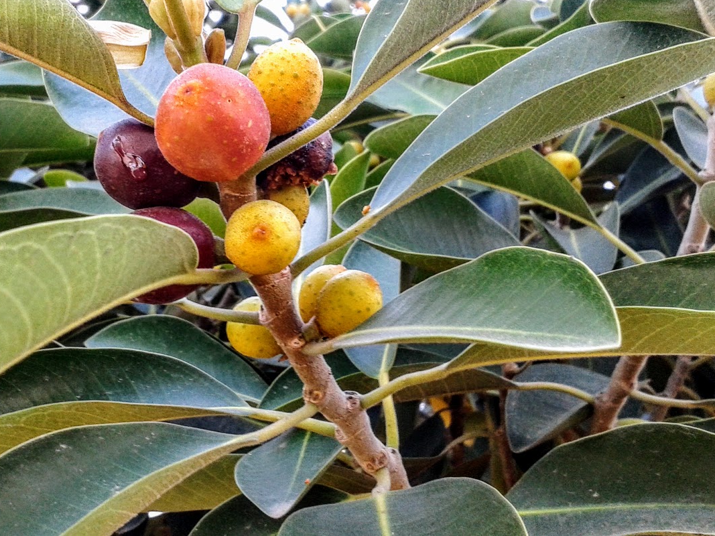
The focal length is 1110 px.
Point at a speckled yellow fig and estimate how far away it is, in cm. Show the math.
Pixel: (288, 84)
Opposite edges: (285, 41), (291, 131)
Apparent size = sqrt((291 - 285)^2 + (131 - 41)^2) = 90 px
Physical size: about 1.8 cm
Depth = focal length * physical size / apparent size = 1110 * 1.8 / 90 = 22.2 cm
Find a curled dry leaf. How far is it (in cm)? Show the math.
Pixel: (124, 41)
Opposite edges: (88, 21), (143, 57)
Apparent size = sqrt((143 - 88)^2 + (57 - 21)^2) = 66 px
Physical size: about 1.4 cm
Depth = focal length * physical size / apparent size = 1110 * 1.4 / 66 = 23.5 cm
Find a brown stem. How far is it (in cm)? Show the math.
Pixel: (324, 382)
Opposite edges: (256, 277), (394, 489)
Apparent size = sqrt((394 - 256)^2 + (489 - 277)^2) = 253 px
Physical size: about 5.5 cm
Depth = focal length * physical size / apparent size = 1110 * 5.5 / 253 = 24.1 cm
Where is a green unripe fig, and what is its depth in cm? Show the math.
Pixel: (262, 237)
Opposite edges: (226, 254), (298, 220)
Apparent size = sqrt((298 - 226)^2 + (254 - 220)^2) = 80 px
Physical size: about 1.5 cm
Depth = focal length * physical size / apparent size = 1110 * 1.5 / 80 = 20.8 cm
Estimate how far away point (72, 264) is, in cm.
17.7
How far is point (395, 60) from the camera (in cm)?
21.7
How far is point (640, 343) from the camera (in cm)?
21.2
